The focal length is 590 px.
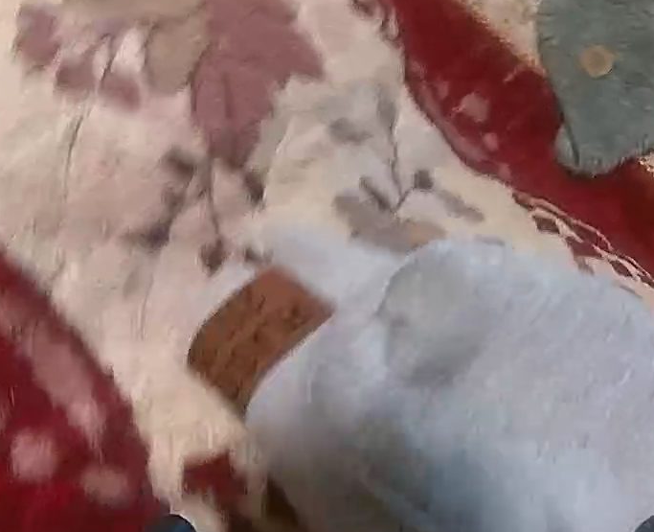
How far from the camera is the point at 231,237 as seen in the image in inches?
10.81

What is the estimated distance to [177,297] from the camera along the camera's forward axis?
243 mm

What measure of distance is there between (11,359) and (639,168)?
1.470 feet

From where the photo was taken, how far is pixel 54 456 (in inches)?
7.02

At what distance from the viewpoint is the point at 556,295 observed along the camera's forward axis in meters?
0.180

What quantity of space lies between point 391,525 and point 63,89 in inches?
8.02

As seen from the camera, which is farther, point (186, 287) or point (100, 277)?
point (186, 287)

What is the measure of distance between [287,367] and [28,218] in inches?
4.48

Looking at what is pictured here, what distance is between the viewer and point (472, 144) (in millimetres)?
421

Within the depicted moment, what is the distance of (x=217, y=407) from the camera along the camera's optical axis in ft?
0.693

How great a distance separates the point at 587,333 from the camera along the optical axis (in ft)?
0.585

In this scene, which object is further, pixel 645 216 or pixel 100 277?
pixel 645 216

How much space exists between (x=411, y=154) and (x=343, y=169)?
66mm

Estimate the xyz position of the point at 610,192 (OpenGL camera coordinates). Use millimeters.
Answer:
(221, 65, -427)

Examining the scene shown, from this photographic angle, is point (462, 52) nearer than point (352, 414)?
No

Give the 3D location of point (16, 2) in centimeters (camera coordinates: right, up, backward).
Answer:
(-14.4, 12.4, -22.3)

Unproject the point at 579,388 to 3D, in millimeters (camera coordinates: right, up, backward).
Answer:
(79, -37, -169)

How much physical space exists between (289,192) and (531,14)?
0.293m

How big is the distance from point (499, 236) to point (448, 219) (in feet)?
0.110

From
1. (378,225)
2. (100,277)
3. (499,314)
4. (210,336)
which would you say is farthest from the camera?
(378,225)

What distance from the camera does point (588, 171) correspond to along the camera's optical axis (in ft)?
1.382

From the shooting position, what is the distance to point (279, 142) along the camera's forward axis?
12.08 inches

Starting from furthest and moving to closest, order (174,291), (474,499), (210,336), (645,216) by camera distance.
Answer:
(645,216) > (174,291) > (210,336) > (474,499)
